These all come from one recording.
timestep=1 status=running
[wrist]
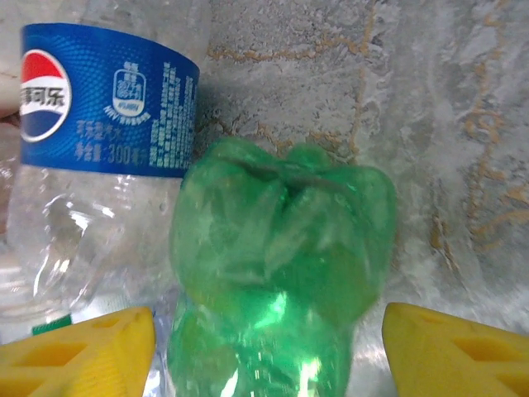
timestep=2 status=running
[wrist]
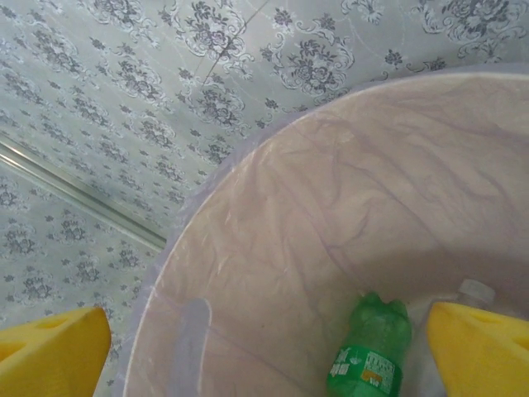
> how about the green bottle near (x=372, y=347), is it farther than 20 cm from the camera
Yes
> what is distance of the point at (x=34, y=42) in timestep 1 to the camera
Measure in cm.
9.2 cm
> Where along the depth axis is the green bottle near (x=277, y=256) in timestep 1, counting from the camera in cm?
7.2 cm
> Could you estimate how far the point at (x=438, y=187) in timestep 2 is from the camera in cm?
22.9 cm
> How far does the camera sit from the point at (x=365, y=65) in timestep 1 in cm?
11.2 cm
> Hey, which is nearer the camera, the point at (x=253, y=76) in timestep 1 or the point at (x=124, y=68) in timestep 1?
The point at (x=124, y=68) in timestep 1
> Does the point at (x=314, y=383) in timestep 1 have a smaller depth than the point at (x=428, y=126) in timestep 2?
Yes
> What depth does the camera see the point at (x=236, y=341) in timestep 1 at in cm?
7.7 cm
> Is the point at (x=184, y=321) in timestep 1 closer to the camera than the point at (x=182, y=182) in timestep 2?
Yes
